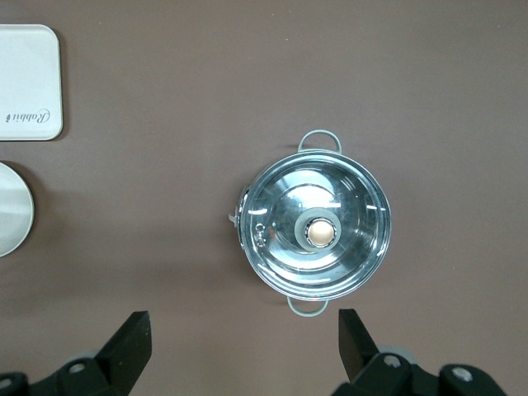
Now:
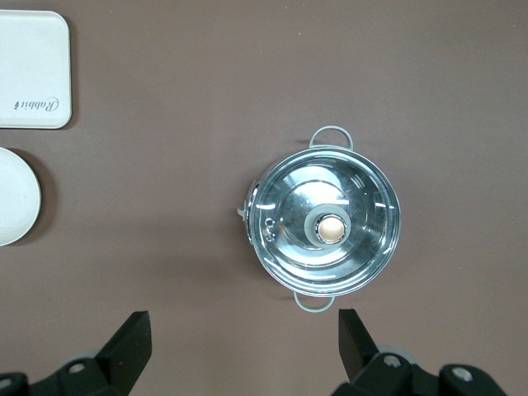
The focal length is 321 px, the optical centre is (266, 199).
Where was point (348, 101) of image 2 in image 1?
[337, 104]
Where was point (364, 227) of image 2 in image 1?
[356, 230]
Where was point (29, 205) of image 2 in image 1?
[22, 217]
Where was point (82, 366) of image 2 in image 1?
on the gripper
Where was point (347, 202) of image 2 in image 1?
[339, 205]
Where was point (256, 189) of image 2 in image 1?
[246, 194]
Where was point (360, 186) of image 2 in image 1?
[351, 188]
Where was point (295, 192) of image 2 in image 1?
[288, 196]
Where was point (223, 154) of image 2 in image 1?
[215, 161]
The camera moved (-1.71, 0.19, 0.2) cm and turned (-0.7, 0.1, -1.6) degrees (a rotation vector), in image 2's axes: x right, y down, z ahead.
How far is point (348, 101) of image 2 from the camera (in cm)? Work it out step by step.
Match in image 1: (337, 104)
Lens distortion: small
Corrected for the turn = (337, 104) rotated by (0.7, -0.1, 1.6) degrees = (339, 102)
Disparity in x = 339 - 348 = -9 px, too small to triangulate
Estimated depth ~ 62.2 cm
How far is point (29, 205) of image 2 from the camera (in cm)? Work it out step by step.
Match in image 1: (22, 217)
Lens distortion: small
Corrected for the turn = (22, 217) rotated by (0.7, -0.1, 1.6) degrees = (21, 206)
Disparity in x = 21 - 29 = -8 px, too small to triangulate
Estimated depth ~ 63.1 cm
